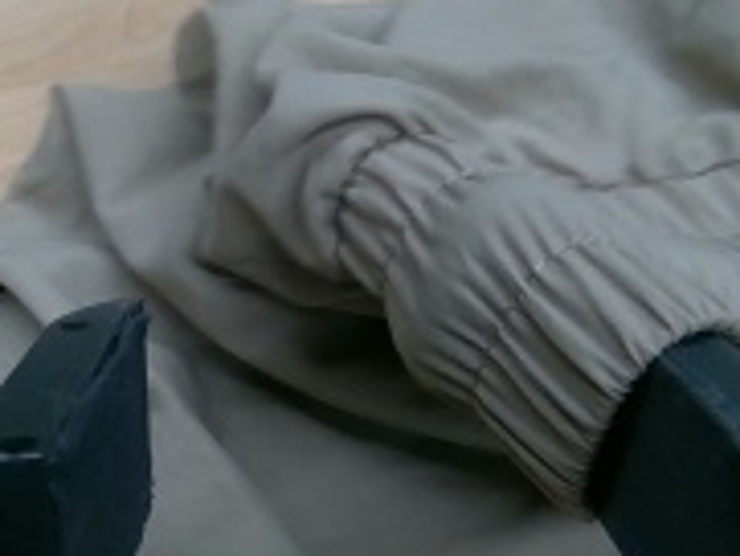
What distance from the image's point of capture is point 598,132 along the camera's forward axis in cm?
16.8

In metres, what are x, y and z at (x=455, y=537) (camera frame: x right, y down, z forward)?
(0.015, 0.047, 0.162)

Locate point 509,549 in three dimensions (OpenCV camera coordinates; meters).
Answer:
(0.025, 0.049, 0.161)

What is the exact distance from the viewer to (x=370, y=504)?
163mm

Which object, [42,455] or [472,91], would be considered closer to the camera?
[42,455]

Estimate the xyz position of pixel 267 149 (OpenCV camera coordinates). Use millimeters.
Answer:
(-17, -21, 144)

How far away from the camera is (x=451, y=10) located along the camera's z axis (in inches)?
7.48

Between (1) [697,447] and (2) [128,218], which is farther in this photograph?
(2) [128,218]

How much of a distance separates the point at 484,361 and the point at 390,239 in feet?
0.082

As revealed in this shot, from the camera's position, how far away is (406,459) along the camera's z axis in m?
0.169

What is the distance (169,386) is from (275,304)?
0.026 metres

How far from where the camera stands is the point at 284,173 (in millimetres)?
142

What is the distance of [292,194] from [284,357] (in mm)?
41

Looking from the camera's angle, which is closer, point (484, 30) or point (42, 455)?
point (42, 455)

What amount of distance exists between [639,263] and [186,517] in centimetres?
9.0

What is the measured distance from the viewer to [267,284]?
0.545 feet

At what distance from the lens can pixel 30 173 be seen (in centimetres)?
19.6

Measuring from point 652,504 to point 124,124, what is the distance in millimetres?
152

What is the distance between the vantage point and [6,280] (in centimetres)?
17.4

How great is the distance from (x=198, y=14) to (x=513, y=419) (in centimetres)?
16.9

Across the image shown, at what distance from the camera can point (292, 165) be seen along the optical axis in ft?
0.463
